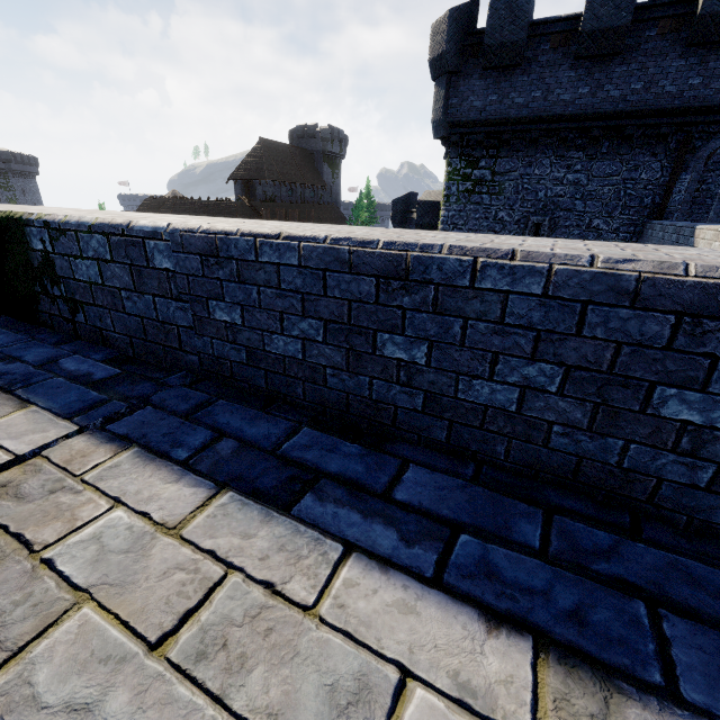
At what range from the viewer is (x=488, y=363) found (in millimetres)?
1595

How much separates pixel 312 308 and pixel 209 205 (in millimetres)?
50397

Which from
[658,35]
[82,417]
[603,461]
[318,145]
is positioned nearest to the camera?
[603,461]

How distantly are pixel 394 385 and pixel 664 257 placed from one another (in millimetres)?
1211

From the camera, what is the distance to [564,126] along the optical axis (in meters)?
13.0

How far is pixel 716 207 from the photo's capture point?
1867cm

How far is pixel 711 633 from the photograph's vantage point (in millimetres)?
1099

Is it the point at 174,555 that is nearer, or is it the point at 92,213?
the point at 174,555

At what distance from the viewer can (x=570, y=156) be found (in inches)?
531

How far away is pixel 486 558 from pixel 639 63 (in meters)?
16.8

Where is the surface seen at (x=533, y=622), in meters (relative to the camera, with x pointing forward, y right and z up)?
(1.12, 0.54, -0.81)

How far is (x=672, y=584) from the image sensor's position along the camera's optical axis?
123 centimetres

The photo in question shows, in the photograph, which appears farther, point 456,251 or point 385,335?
point 385,335

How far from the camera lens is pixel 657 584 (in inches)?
48.3

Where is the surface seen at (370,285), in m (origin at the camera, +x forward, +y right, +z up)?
(1.72, 0.05, 0.36)

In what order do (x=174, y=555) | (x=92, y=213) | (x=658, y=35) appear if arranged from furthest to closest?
(x=658, y=35) → (x=92, y=213) → (x=174, y=555)

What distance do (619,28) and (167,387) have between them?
16.5 meters

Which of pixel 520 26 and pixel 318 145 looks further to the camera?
pixel 318 145

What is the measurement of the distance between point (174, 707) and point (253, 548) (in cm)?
46

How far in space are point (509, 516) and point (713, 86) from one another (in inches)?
655

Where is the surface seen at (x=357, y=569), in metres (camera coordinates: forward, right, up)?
(1.26, -0.01, -0.73)

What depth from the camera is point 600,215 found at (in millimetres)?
13695

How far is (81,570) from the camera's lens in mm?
1209
